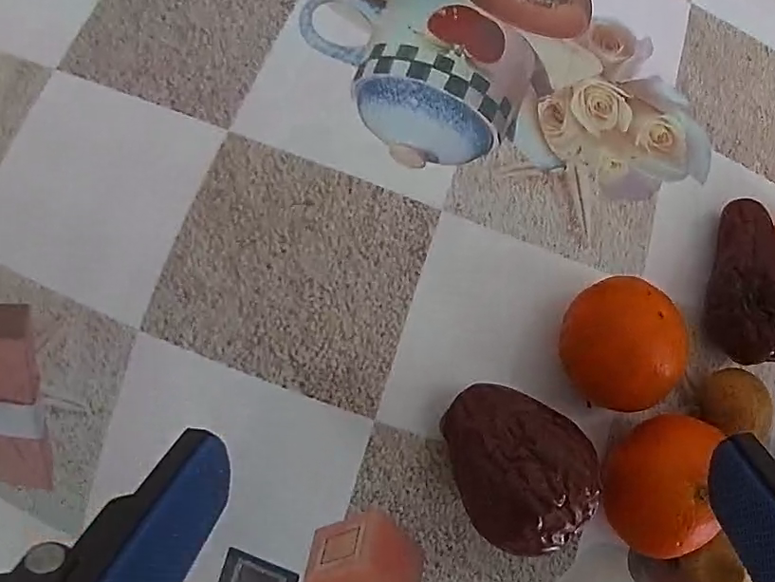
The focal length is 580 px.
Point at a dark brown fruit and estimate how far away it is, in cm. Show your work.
Location: (526, 467)
Edges: (456, 486), (590, 441)
Size in pixels = √((590 - 456)² + (486 - 441)²) = 141 px
True size ≈ 3.4 cm
Depth = focal length · true size / size in pixels = 580 · 3.4 / 141 = 14.0 cm
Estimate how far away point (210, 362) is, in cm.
14.1
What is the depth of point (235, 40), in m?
0.164
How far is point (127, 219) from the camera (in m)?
0.143
